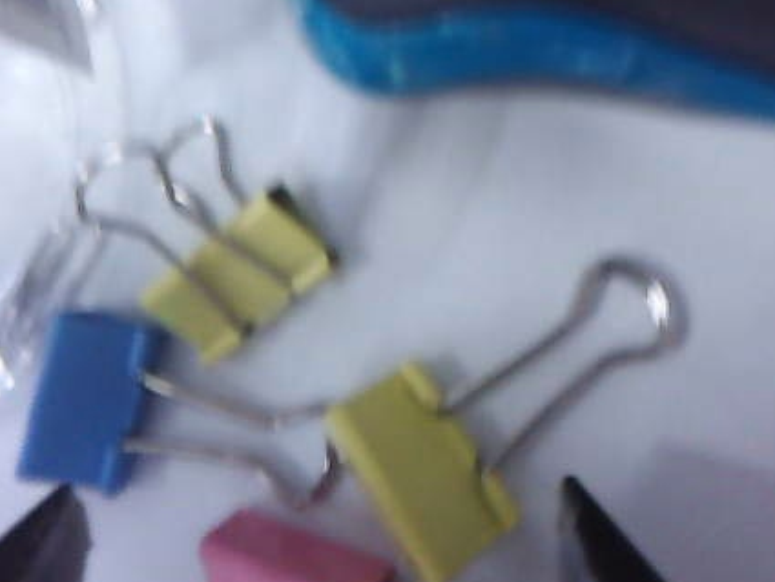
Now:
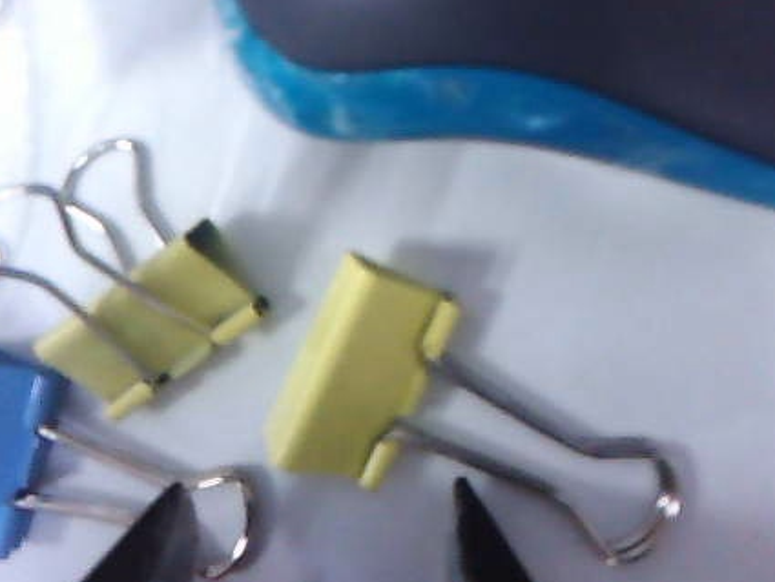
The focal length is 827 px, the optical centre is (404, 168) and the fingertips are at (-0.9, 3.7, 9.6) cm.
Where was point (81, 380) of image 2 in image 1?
[178, 330]
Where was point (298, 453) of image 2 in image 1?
[367, 394]
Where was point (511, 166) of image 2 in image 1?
[552, 115]
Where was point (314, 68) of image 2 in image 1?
[373, 30]
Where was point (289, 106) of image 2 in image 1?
[351, 69]
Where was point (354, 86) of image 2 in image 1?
[409, 43]
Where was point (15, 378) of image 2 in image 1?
[120, 330]
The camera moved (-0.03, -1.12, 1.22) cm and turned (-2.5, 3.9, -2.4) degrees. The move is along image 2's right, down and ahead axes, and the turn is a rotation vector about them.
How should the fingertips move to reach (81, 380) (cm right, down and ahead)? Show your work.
Match in image 1: (178, 330)
Lens distortion: small
Without the rotation = (178, 330) rotated by (2.5, -3.9, 2.4) degrees = (112, 285)
Shift in y = 285 − 380 = -95 px
Pixels from centre = 285 − 168 = 117 px
Depth = (focal length × move down − pixels from centre × move ahead) ÷ shift = (827 × (-1.12) − 117 × 1.22) ÷ (-95) = (-926.24 − 142.74) ÷ (-95) = -1068.98 ÷ (-95) = 11.3 cm
Right of the camera = (x − centre x) × depth ÷ focal length = (81 − 404) × 11.3 ÷ 827 = -4.4 cm
Down from the camera = (y − centre y) × depth ÷ focal length = (380 − 168) × 11.3 ÷ 827 = 2.9 cm
From the fingertips = (right, down, depth) − fingertips = (-4.4, 2.9, 11.3) − (-0.9, 3.7, 9.6) = (-3.5, -0.8, 1.7) cm
Would closing now pinch that exact spot? no
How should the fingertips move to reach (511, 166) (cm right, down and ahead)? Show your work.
Match in image 1: (552, 115)
Lens distortion: small
Without the rotation = (552, 115) rotated by (2.5, -3.9, 2.4) degrees = (498, 84)
Shift in y = 84 − 166 = -82 px
Pixels from centre = 84 − 168 = -84 px
Depth = (focal length × move down − pixels from centre × move ahead) ÷ shift = (827 × (-1.12) − (-84) × 1.22) ÷ (-82) = (-926.24 − (-102.48)) ÷ (-82) = -823.76 ÷ (-82) = 10.0 cm
Right of the camera = (x − centre x) × depth ÷ focal length = (511 − 404) × 10.0 ÷ 827 = 1.3 cm
Down from the camera = (y − centre y) × depth ÷ focal length = (166 − 168) × 10.0 ÷ 827 = 0.0 cm
From the fingertips = (right, down, depth) − fingertips = (1.3, 0.0, 10.0) − (-0.9, 3.7, 9.6) = (2.2, -3.7, 0.4) cm
Would closing now pinch that exact spot? no
